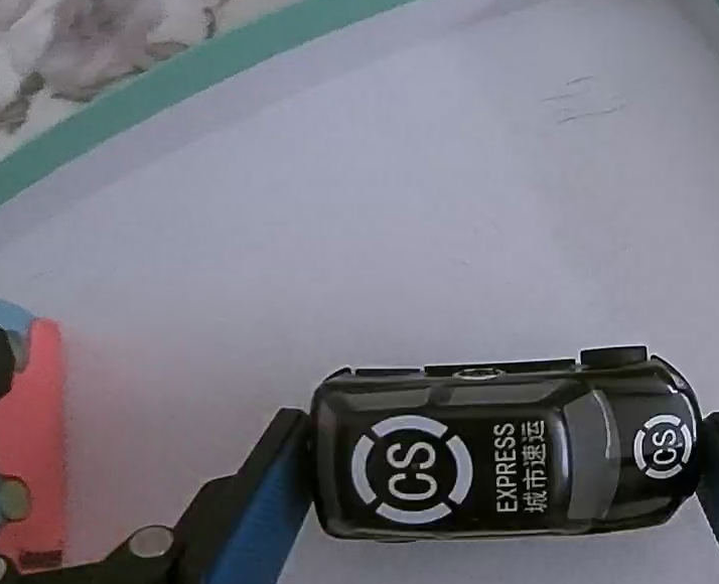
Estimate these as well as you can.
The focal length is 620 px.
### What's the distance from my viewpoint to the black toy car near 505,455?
It's about 9.1 cm away.

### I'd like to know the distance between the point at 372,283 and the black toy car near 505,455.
~6.6 cm

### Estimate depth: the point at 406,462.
Approximately 9.3 cm.

